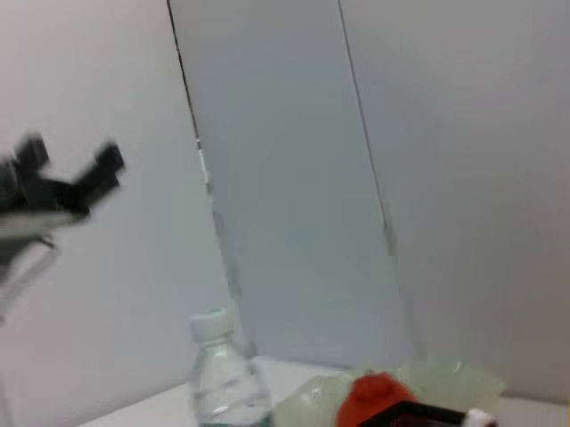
The camera sees the point at x=177, y=356 at a depth of 37 in.
From the viewpoint of this photo, the point at x=41, y=125 is 34 in away.
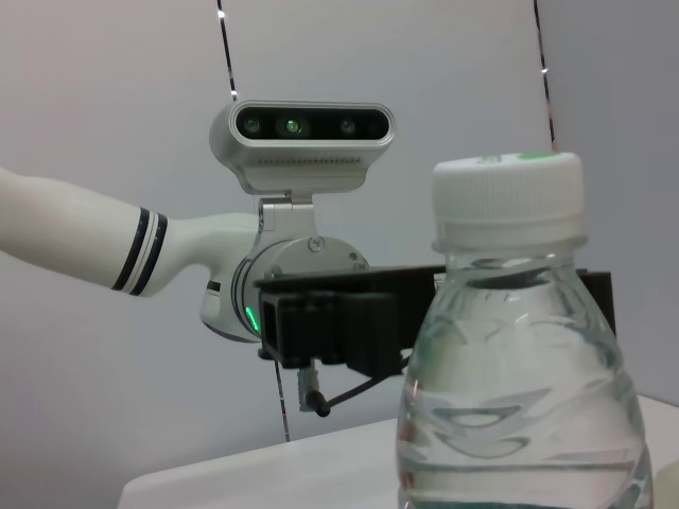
The camera sees the point at x=245, y=90 at a depth of 32 in.
From the viewpoint of this photo, the point at x=117, y=280 is 17 in away.
